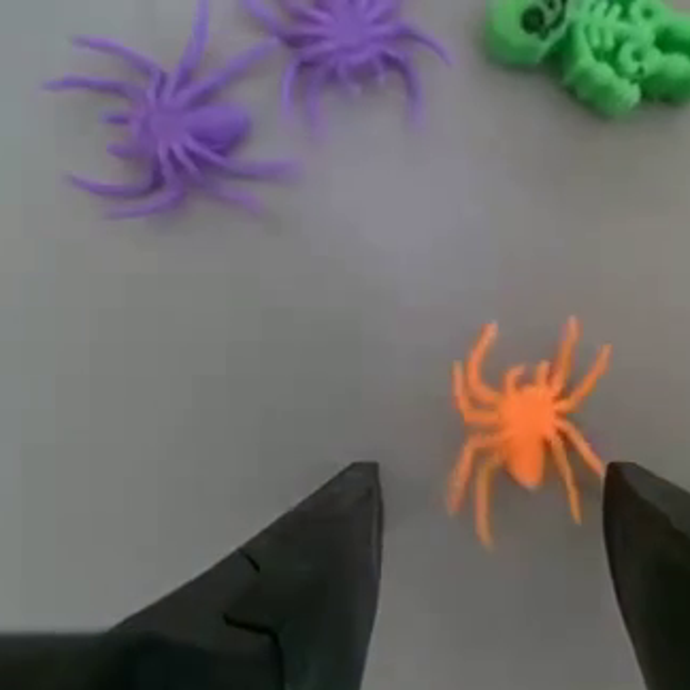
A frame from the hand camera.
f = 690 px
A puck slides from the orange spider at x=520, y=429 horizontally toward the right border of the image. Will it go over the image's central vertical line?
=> no
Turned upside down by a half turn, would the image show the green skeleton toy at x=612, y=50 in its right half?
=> no
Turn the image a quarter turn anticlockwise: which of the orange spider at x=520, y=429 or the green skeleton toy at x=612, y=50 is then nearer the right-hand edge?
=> the orange spider
